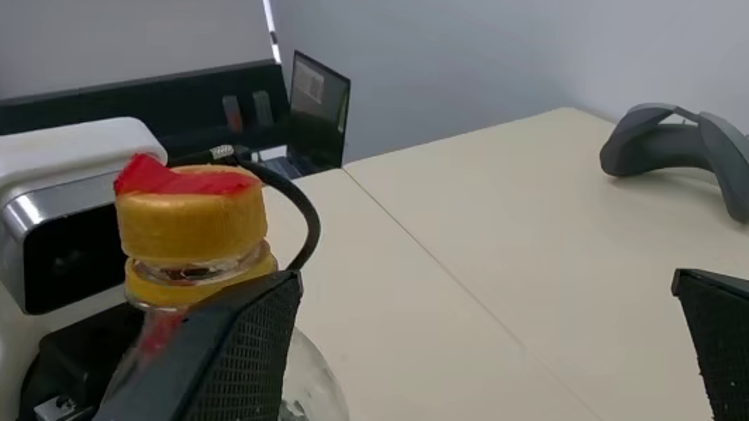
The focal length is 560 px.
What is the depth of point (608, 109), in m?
0.777
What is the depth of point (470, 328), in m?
0.425
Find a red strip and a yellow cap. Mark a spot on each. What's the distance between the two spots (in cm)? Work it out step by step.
Red strip: pixel (144, 175), depth: about 10.8 cm
Yellow cap: pixel (165, 228), depth: about 10.1 cm
Gap across the image: about 1.3 cm
Depth gap = 10.8 - 10.1 = 0.7 cm
Total distance = sqrt(gap across the image^2 + depth gap^2) = sqrt(1.3^2 + 0.7^2) = 1.5 cm
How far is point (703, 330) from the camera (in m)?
0.092
